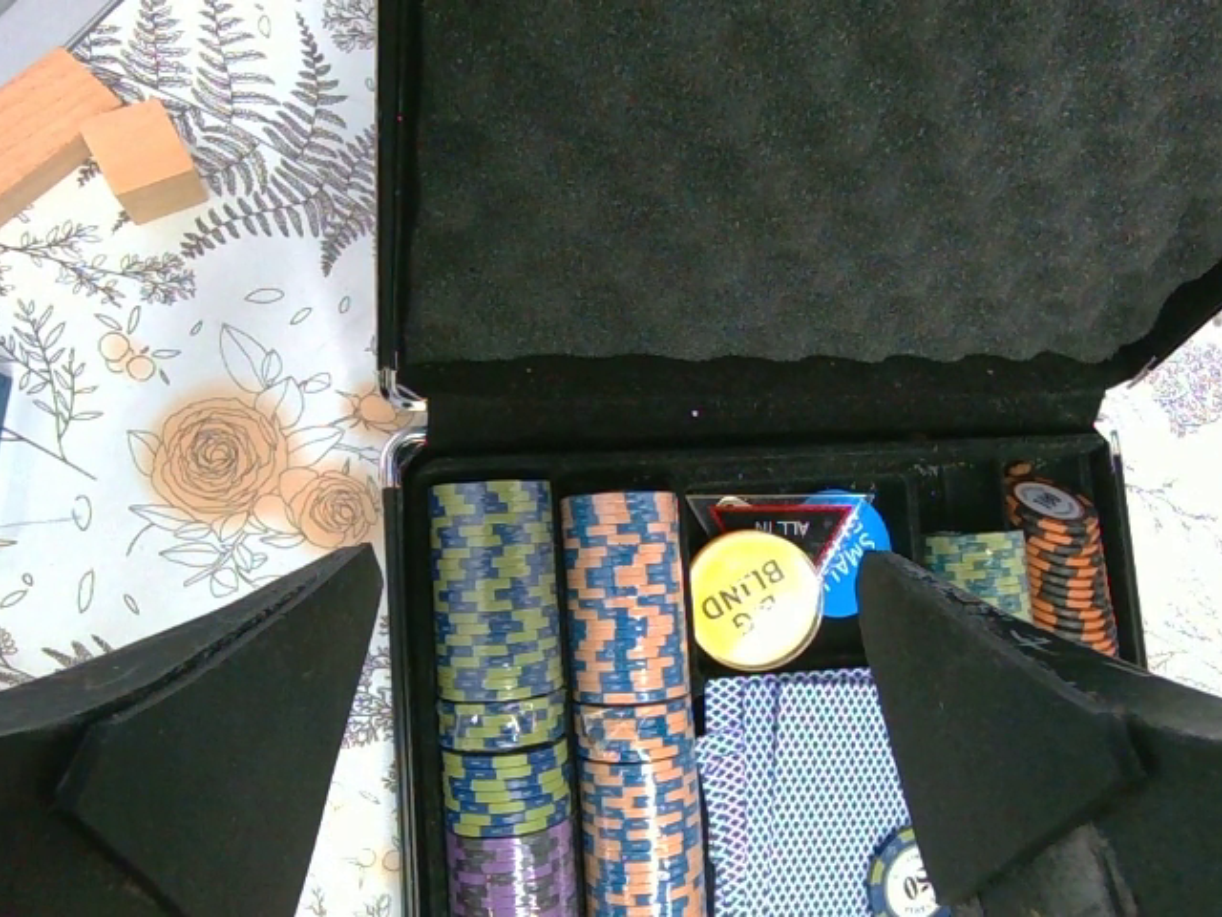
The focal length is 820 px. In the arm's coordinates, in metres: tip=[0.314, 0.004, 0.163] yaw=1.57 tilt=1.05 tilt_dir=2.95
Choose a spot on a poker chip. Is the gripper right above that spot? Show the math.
Poker chip: pixel (755, 577)
Going straight down, the gripper lands at: (509, 576)
Offset right in the image ≈ 0.093 m
Offset up in the image ≈ 0.000 m
Image right, in the arm's axes = (cos(yaw), sin(yaw)) = (cos(1.57), sin(1.57)) = (0.001, 1.000)
Image up, in the arm's axes = (-sin(yaw), cos(yaw)) = (-1.000, 0.001)
Move = offset right × image right + offset up × image up = 0.093 × (0.001, 1.000) + 0.000 × (-1.000, 0.001) = (0.000, 0.093) m
New position = tip + move = (0.314, 0.004) + (0.000, 0.093) = (0.314, 0.097) m
Distance to move = √(0.000² + 0.093²) = 0.093 m
Lined up (within 0.02 m)? 0.093 ≥ 0.02, so no
